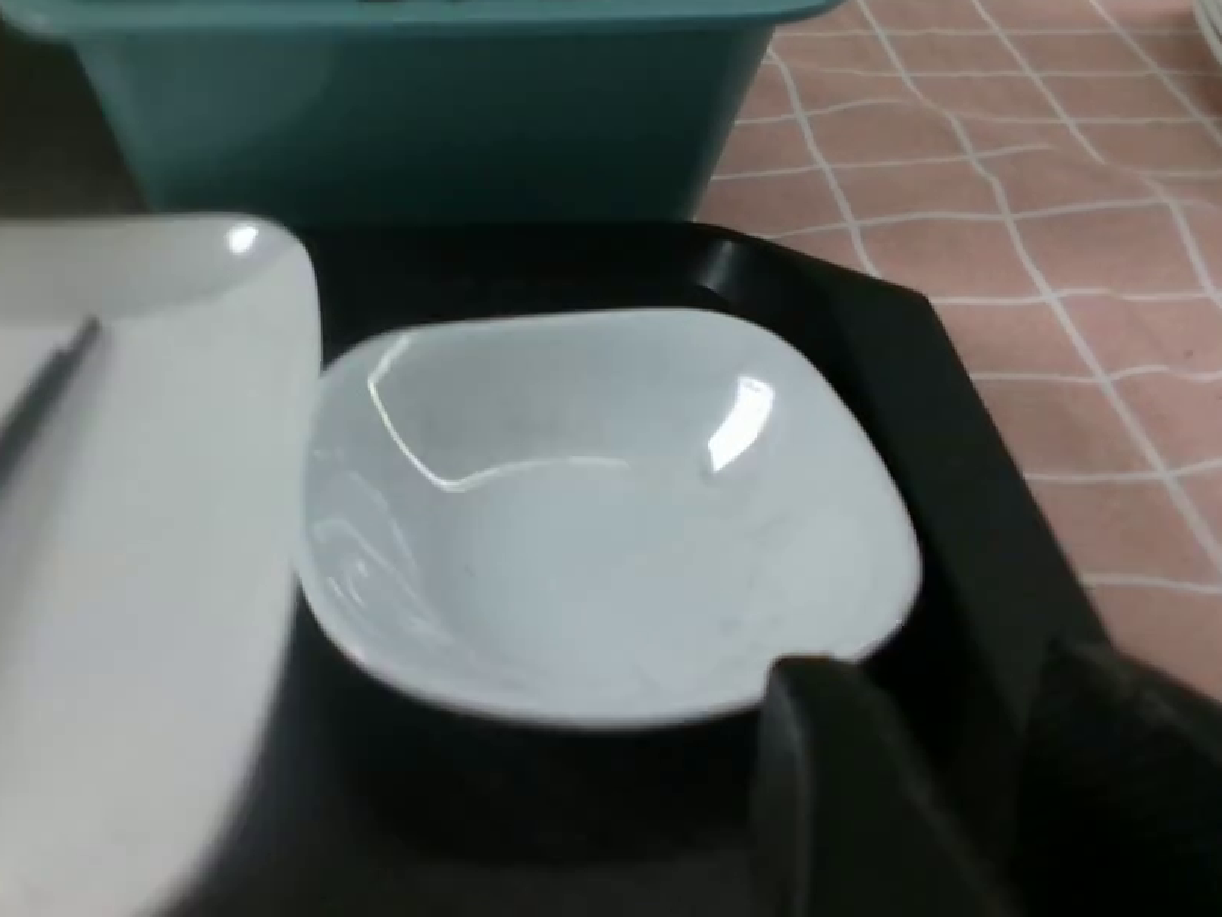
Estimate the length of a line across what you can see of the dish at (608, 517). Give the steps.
Actual size ≈ 13.8 cm
Edge pixels: (307, 542), (900, 500)
Size in the image = √((900 − 307)² + (542 − 500)²) = 594 px
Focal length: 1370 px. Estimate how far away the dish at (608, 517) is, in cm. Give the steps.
Distance from the camera = focal length × actual size ÷ size in the image = 1370 × 13.8 ÷ 594 = 31.8 cm
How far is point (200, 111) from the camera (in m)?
0.404
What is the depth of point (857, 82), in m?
0.556
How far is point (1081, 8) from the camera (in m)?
0.617
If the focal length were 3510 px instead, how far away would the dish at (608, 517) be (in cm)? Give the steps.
Distance from the camera = focal length × actual size ÷ size in the image = 3510 × 13.8 ÷ 594 = 81.5 cm
